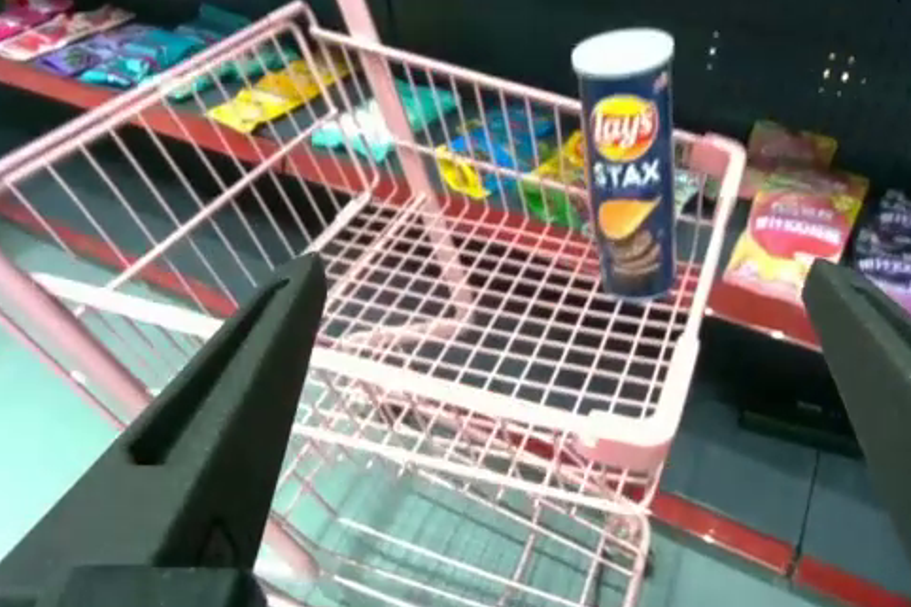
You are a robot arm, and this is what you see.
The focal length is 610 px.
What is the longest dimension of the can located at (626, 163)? 21 cm.
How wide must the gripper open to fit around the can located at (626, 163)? 6 cm.
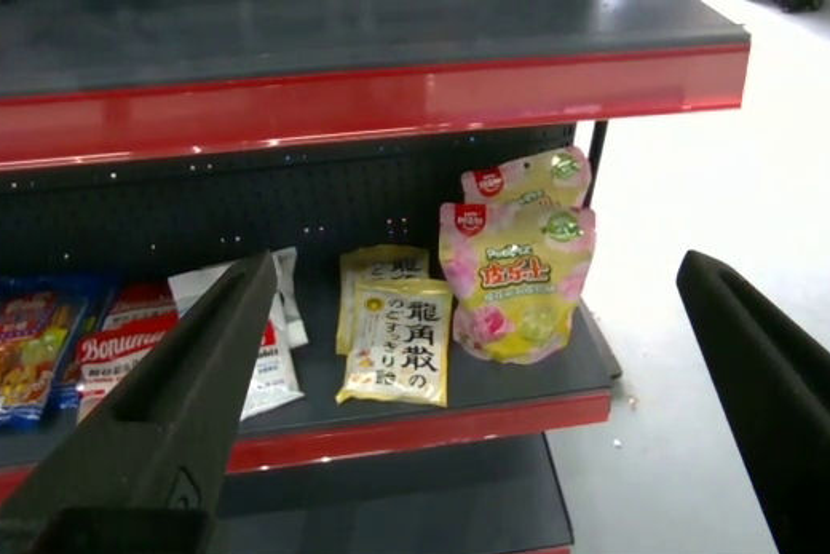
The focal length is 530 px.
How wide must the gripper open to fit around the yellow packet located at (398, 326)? 12 cm.
